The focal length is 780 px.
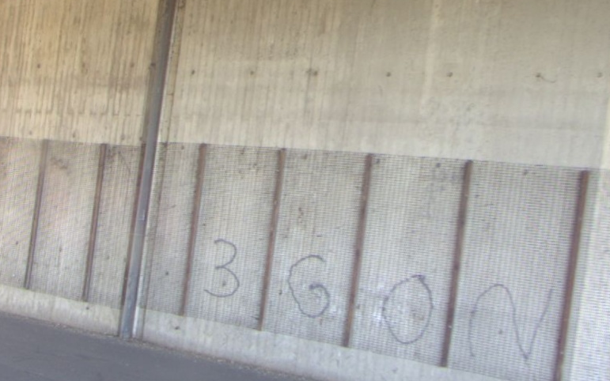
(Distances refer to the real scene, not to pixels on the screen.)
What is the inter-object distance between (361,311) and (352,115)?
205 cm

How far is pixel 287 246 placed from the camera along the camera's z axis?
346 inches

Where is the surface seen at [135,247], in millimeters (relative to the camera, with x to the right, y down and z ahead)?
(-2117, 687, 9555)

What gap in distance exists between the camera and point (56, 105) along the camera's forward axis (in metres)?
10.5

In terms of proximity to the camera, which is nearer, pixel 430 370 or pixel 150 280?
pixel 430 370

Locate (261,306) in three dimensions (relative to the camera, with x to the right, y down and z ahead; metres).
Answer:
(-0.50, 1.27, 8.84)

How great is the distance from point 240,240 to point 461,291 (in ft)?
8.54

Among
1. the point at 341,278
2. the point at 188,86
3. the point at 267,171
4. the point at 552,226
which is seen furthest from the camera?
the point at 188,86

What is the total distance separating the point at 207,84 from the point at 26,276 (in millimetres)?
3654

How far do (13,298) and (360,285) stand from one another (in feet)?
16.8

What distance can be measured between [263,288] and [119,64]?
11.6ft

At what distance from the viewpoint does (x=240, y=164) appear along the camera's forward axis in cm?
918

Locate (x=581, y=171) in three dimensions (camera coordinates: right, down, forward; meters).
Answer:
(2.55, -0.16, 7.61)

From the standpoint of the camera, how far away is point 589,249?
7.50 metres

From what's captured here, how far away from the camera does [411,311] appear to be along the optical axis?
811cm

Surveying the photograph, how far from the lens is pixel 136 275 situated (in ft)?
31.3

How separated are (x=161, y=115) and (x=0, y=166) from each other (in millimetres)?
2860

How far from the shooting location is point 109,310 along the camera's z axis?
976 centimetres

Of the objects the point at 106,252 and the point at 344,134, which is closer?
the point at 344,134

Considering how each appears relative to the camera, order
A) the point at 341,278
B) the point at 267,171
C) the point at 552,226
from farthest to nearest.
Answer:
the point at 267,171 → the point at 341,278 → the point at 552,226

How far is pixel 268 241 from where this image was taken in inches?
351

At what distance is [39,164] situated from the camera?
1057 centimetres

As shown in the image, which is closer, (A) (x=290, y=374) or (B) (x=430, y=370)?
(B) (x=430, y=370)
